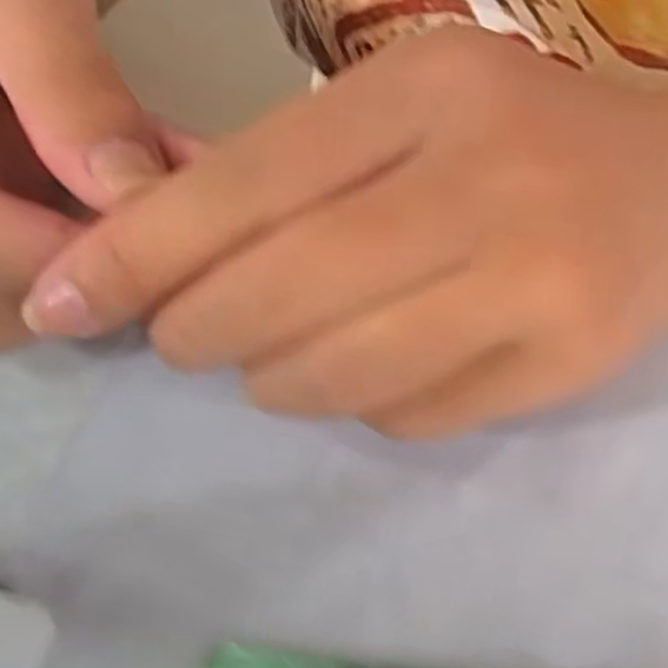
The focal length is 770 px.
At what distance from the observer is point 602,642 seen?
0.452 ft

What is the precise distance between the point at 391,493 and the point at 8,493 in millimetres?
82

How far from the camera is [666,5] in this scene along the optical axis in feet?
0.63

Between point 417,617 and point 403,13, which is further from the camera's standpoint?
point 403,13

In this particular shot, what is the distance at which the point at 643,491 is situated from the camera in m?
0.15

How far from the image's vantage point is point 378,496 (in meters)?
0.16

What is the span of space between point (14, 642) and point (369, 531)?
0.07 m

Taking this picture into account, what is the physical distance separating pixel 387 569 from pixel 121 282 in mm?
73

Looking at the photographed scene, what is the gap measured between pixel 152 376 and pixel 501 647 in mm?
99

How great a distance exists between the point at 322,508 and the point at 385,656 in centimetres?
3.3

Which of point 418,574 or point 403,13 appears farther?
point 403,13

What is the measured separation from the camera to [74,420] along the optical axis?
187 millimetres

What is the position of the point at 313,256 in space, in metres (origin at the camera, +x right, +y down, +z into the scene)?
(-0.002, -0.011, 0.121)

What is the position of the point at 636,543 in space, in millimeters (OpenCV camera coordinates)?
(62, 43, 146)

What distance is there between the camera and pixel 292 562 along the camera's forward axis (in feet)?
0.52

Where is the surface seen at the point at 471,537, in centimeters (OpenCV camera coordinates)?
(2.9, 4.3, 15.4)

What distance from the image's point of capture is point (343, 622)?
150 millimetres

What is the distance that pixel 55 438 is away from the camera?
18.4 cm

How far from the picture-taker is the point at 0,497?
0.18 meters

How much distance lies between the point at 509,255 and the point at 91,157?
7.8 centimetres
